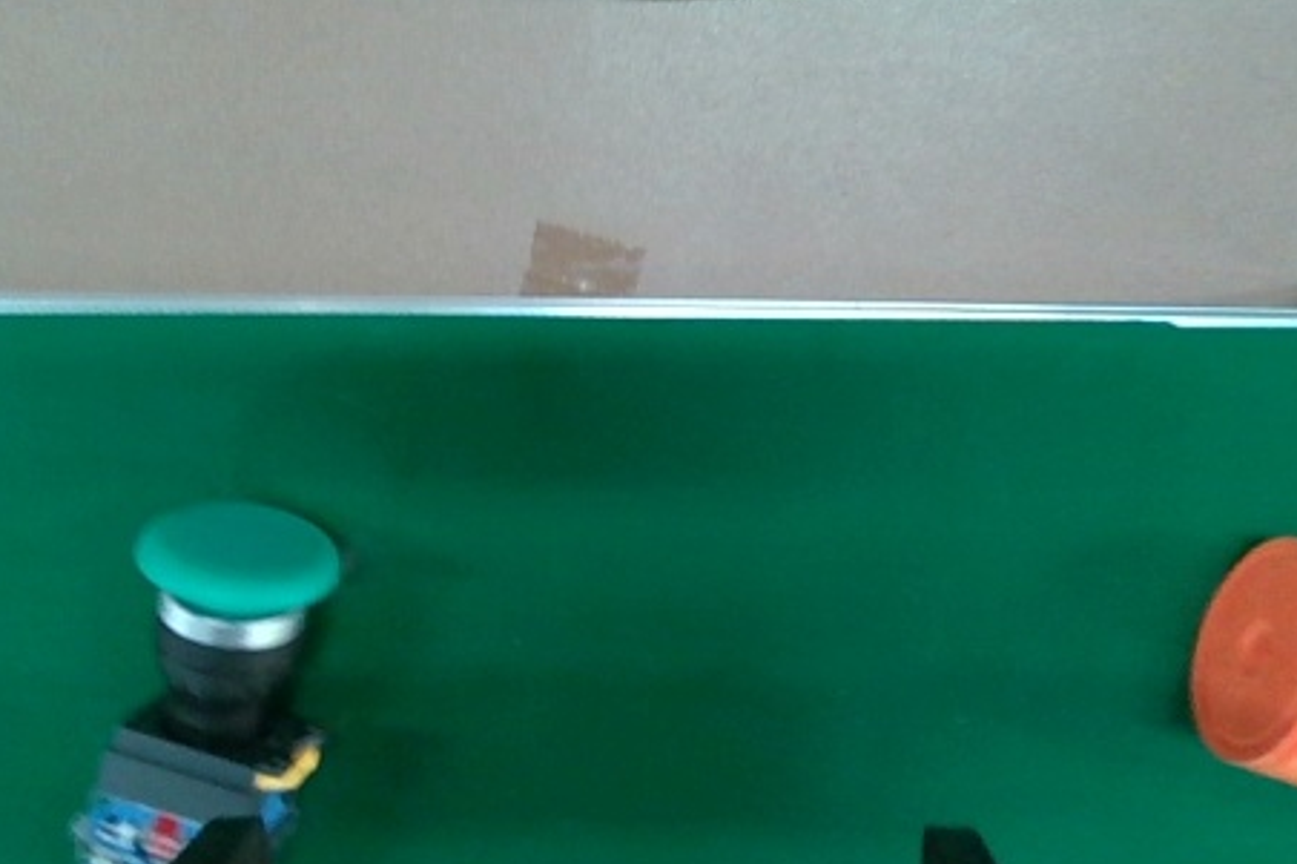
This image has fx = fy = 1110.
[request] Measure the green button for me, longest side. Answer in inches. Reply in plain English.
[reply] I'd guess 1.6 in.
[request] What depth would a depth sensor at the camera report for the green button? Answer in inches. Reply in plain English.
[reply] The depth is 8.9 in.
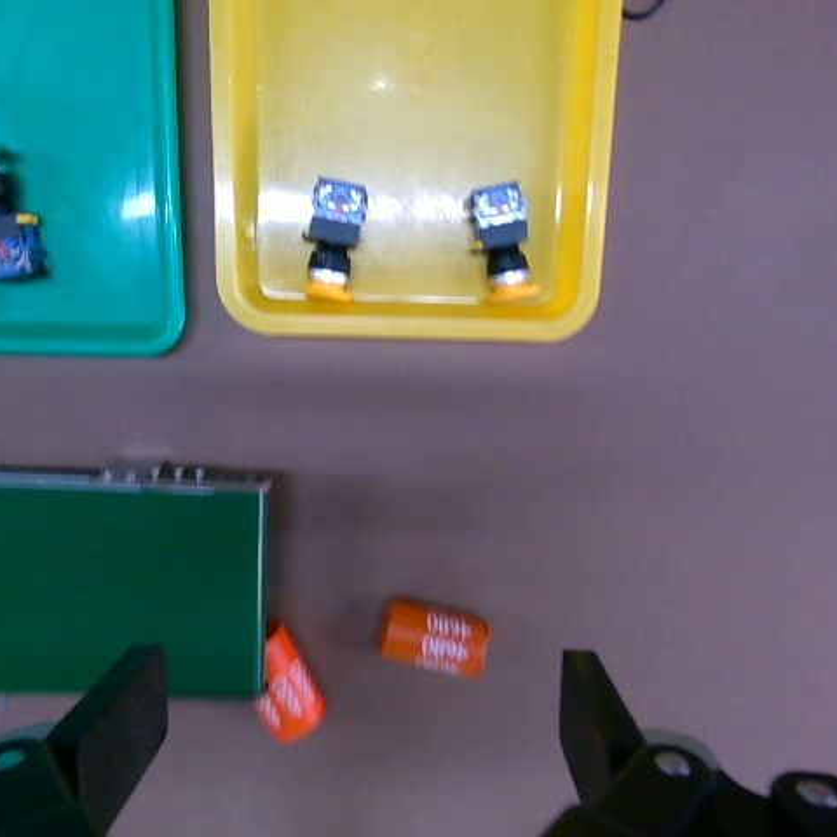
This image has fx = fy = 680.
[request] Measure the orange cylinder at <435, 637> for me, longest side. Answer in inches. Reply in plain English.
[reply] I'd guess 3.2 in.
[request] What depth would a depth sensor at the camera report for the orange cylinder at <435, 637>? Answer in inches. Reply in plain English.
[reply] The depth is 20.0 in.
